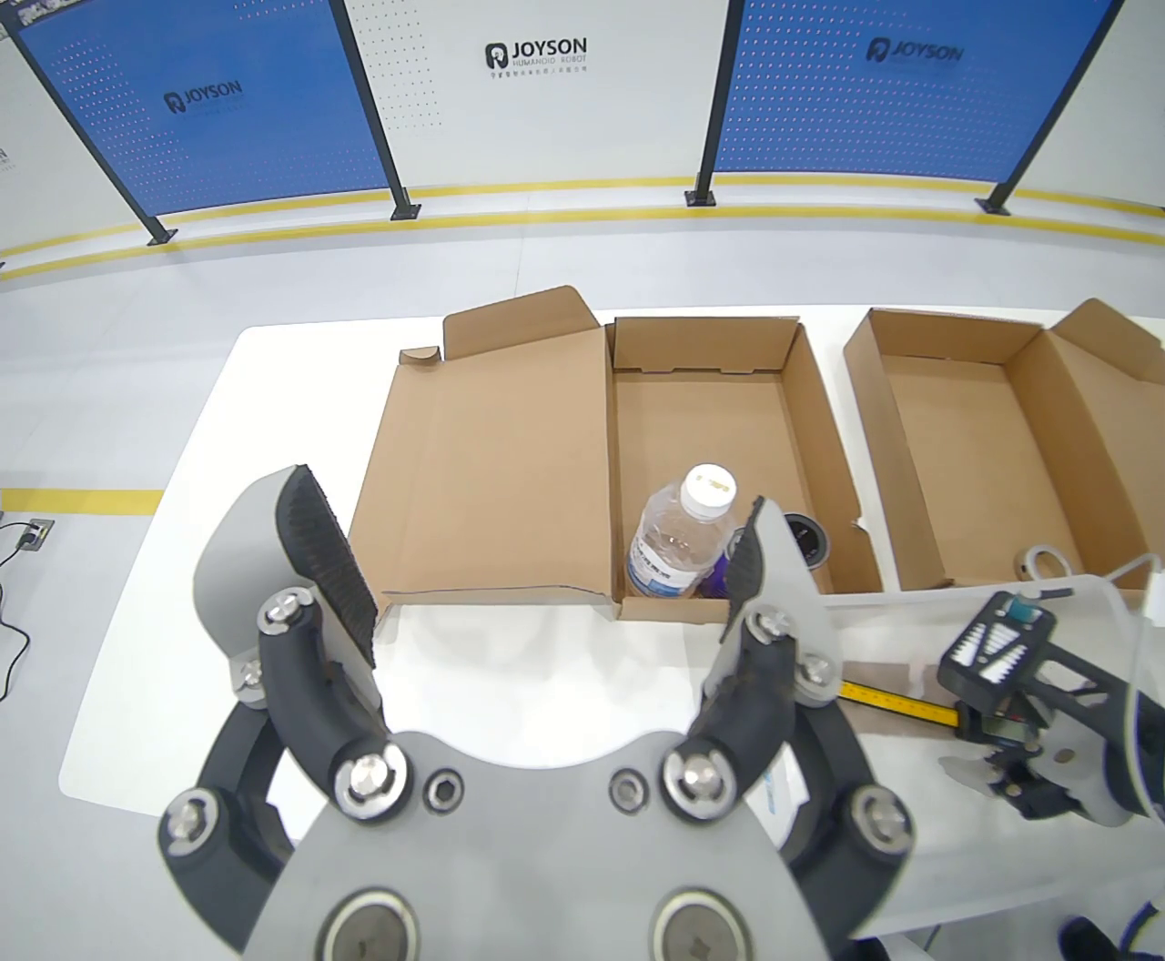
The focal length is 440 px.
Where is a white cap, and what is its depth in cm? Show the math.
Pixel: (710, 489)
Edge pixels: (695, 517), (720, 467)
Span in the image = sqrt((720 - 695)**2 + (517 - 467)**2) = 56 px
Real span ~ 3.4 cm
Distance = focal length * real span / span in the image = 440 * 3.4 / 56 = 26.7 cm
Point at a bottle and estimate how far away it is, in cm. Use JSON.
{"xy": [685, 525], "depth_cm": 28.6}
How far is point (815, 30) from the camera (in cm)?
150.2
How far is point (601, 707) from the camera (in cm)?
37.3
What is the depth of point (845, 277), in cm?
176.4
